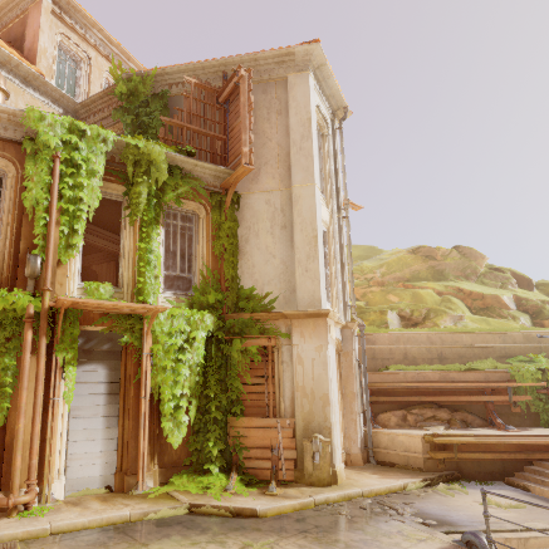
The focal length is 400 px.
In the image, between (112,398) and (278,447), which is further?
(278,447)

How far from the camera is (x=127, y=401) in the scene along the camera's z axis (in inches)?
378

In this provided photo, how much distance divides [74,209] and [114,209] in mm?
3719

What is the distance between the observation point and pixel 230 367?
11.2 meters

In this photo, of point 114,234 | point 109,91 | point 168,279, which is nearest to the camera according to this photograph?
point 109,91

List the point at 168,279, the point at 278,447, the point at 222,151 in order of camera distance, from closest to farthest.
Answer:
the point at 278,447 < the point at 222,151 < the point at 168,279

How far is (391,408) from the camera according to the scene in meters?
15.1

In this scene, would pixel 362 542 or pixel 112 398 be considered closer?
pixel 362 542

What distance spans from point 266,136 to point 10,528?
477 inches

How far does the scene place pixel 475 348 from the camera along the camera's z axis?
55.3 feet

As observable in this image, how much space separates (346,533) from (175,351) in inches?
224

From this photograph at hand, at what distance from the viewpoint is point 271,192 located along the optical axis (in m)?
12.7

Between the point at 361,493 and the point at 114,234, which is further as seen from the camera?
the point at 114,234

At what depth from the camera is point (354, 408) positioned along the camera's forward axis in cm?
1303

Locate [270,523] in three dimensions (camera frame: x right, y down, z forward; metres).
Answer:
(-0.09, 4.96, 7.70)

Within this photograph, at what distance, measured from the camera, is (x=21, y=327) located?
27.1 ft

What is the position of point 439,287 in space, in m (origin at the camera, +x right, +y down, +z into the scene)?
(9.93, 0.87, 26.26)

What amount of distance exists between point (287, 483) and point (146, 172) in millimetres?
9125

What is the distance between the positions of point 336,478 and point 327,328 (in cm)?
385

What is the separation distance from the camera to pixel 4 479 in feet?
24.4

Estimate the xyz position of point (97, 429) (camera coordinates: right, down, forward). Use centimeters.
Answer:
(-436, 380, 916)

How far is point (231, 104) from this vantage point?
13267 millimetres

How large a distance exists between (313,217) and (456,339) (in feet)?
28.7
